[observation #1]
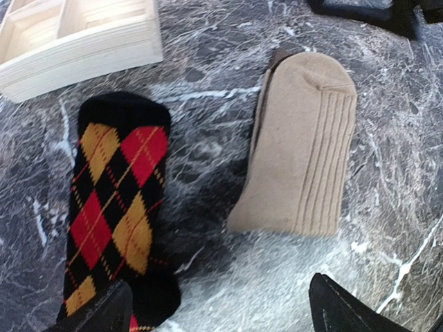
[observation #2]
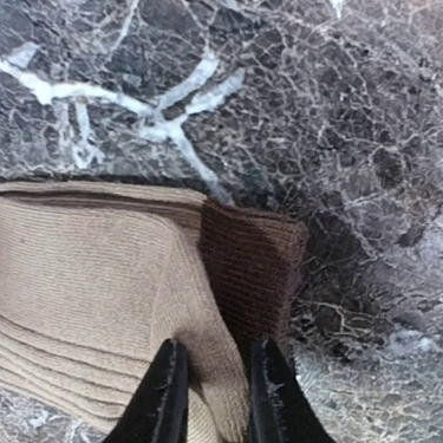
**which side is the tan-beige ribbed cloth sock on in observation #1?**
right

